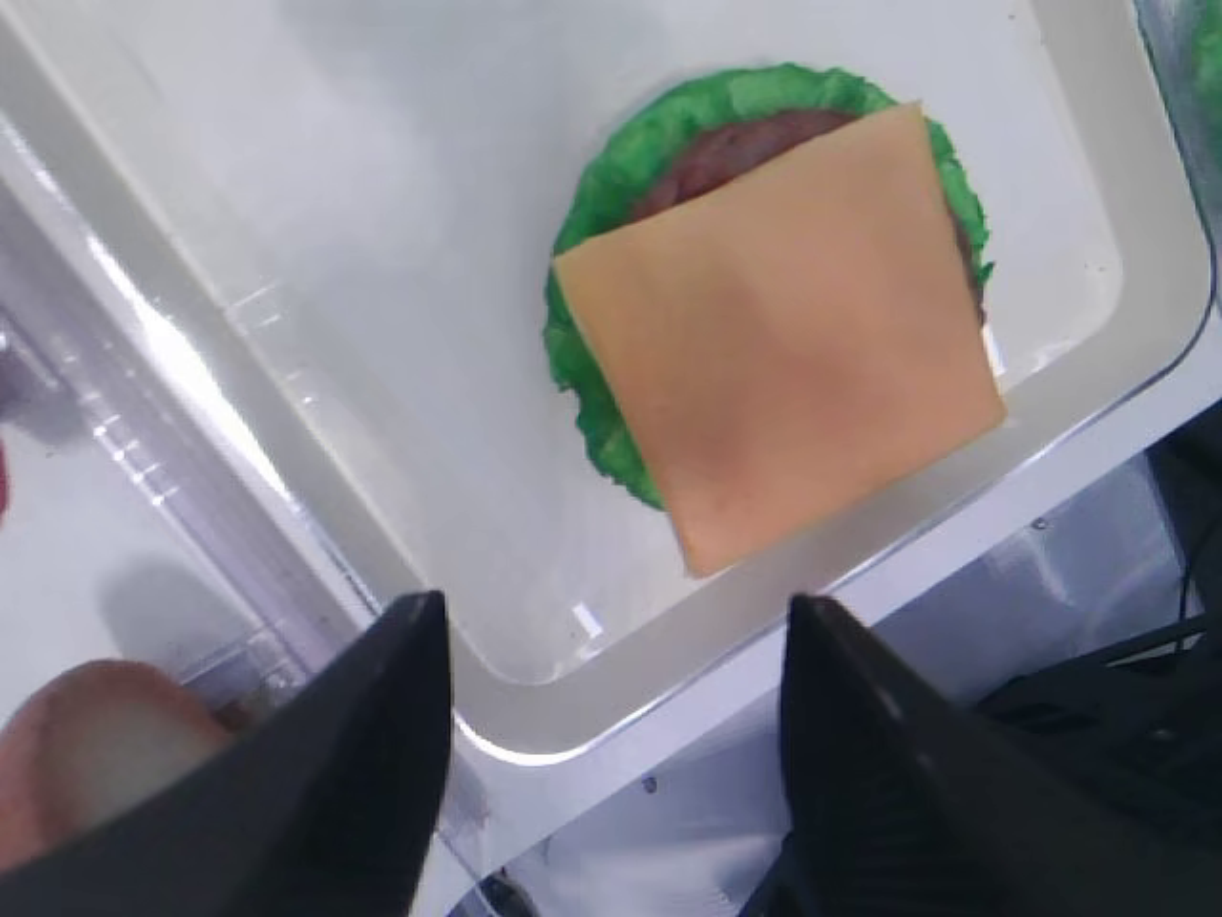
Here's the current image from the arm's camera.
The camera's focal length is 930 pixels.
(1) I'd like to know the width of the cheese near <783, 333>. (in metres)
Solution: 0.084
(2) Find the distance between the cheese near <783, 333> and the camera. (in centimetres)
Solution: 20.9
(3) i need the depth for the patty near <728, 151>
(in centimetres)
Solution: 20.5
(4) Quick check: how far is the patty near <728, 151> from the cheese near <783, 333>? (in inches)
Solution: 1.6
